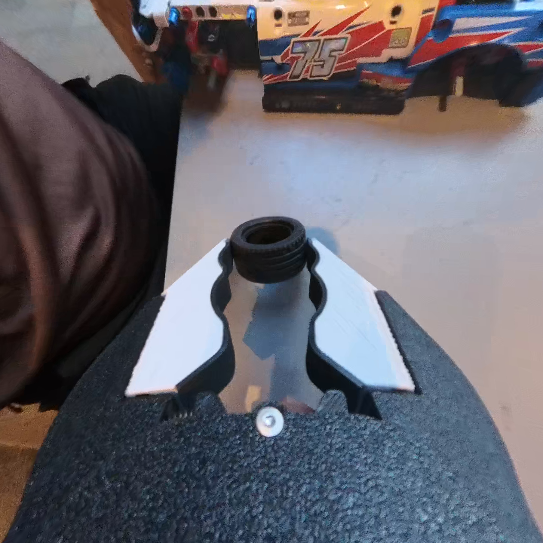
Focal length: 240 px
Roughly how far is the surface at <262, 47> from the surface at <120, 80> in the actual scene? In m, please. -> 0.305 meters
Is it more than 0.8 meters from the camera to the surface at <120, 80>? Reply YES or NO. -> NO
Find the depth of the surface at <510, 397>. In m, please. -> 0.136 meters
How far off is the surface at <22, 401> from the surface at <531, 541>? In m, please. -> 0.365 meters
Relative to the camera, is the surface at <531, 541> nearer than the surface at <216, 144>? Reply YES or NO. -> YES
